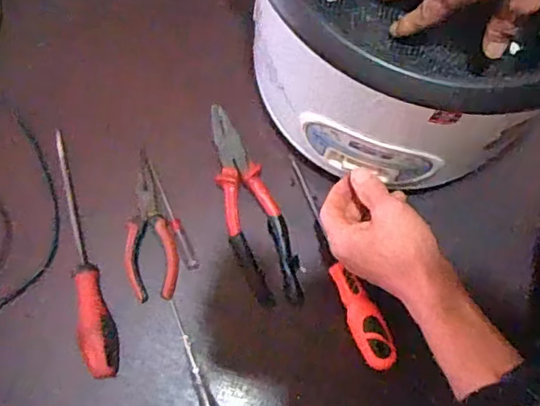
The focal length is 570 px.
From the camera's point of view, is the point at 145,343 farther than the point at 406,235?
Yes

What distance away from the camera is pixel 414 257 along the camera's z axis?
43.7 cm

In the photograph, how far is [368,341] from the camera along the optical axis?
20.66 inches

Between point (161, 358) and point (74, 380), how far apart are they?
0.085 metres

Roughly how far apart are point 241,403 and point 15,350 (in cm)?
22.2

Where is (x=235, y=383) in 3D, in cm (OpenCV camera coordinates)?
(-3.3, 17.1, 53.5)

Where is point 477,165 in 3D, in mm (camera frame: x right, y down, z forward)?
(207, -37, 576)

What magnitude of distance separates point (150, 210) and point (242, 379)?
7.44 inches

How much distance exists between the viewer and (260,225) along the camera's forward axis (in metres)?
0.580

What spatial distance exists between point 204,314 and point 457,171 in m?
0.288

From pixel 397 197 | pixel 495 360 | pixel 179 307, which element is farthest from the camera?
pixel 179 307

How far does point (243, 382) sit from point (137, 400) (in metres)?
0.103

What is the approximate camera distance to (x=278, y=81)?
50.9 cm

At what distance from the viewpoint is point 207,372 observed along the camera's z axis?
53.0 centimetres

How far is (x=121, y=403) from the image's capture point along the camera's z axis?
0.536 metres

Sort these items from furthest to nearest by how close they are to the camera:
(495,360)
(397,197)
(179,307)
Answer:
(179,307) → (397,197) → (495,360)

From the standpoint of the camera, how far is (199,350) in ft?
1.759

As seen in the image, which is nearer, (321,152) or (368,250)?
(368,250)

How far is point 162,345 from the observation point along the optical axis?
1.818 ft

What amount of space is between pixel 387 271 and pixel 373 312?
9.8 cm

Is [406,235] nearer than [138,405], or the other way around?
[406,235]

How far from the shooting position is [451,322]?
1.354ft

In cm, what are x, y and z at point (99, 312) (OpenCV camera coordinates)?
(-16.0, 10.2, 52.9)
